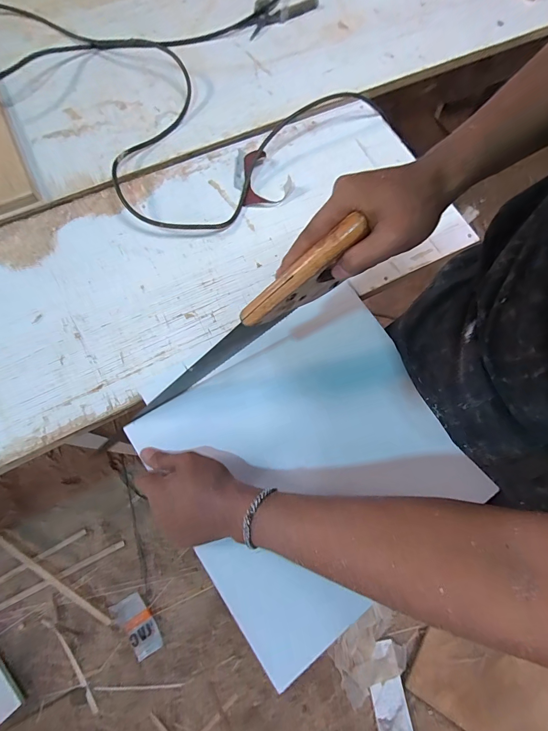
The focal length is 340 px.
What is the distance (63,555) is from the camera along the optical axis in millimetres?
1168

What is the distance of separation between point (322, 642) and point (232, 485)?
0.737ft

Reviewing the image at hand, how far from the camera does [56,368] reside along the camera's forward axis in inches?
18.78

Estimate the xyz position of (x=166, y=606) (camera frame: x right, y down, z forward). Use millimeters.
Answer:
(-355, 793, 1137)

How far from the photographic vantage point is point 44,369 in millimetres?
475

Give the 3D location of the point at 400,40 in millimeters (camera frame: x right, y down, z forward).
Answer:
(266, -681, 724)

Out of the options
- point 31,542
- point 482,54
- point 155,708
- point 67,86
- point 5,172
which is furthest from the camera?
point 31,542

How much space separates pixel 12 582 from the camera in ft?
3.70

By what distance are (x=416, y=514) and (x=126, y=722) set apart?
4.397 feet

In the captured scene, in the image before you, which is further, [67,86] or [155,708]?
[155,708]

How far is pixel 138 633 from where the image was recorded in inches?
43.40

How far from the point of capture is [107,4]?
75.3cm

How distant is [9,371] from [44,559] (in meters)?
1.01

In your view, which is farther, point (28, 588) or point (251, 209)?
point (28, 588)

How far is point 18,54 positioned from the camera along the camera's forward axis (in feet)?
2.30

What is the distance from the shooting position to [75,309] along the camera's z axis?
1.660 feet

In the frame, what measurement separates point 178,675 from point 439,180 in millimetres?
1435

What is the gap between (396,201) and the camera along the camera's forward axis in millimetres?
268

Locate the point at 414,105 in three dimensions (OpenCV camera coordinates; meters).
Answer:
(0.396, -0.734, 0.974)

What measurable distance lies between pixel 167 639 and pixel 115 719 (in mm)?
231

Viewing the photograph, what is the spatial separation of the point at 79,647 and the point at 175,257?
1.28 m

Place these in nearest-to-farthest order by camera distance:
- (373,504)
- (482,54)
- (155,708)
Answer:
(373,504)
(482,54)
(155,708)

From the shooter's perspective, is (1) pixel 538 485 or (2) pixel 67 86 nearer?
(1) pixel 538 485
